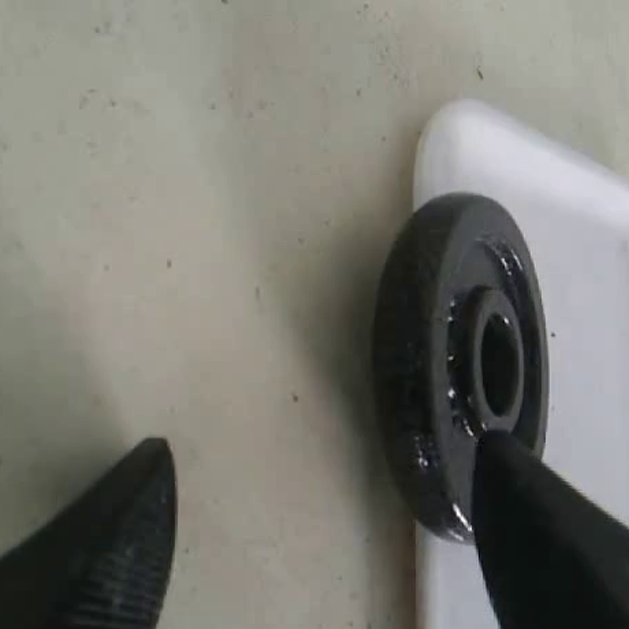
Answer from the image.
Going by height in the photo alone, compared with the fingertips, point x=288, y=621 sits lower.
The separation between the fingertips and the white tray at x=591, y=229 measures 21.5 centimeters.
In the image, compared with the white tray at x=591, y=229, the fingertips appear lower.
